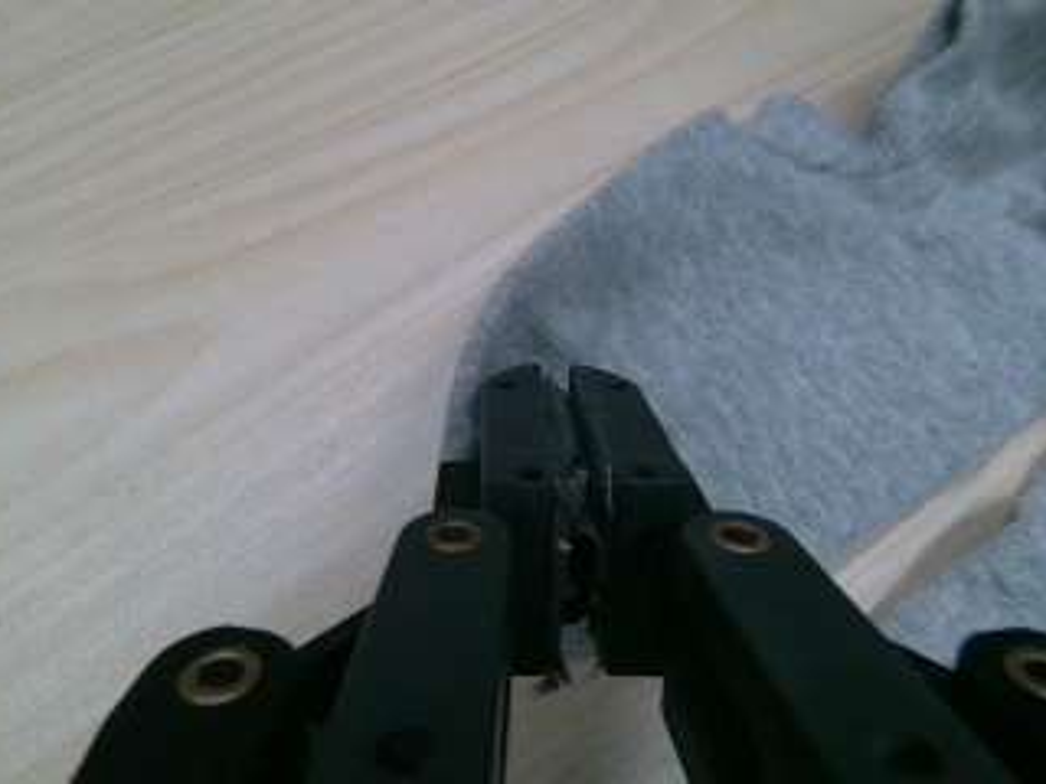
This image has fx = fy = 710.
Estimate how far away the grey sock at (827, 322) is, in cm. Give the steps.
Physical span ≈ 8.1 cm
Edges: (694, 123), (935, 484)
Apparent span = √((935 − 694)² + (484 − 123)²) = 434 px
Depth = focal length × physical span ÷ apparent span = 710 × 8.1 ÷ 434 = 13.3 cm
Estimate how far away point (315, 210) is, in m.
0.143
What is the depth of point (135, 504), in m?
0.115
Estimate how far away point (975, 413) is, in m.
0.116
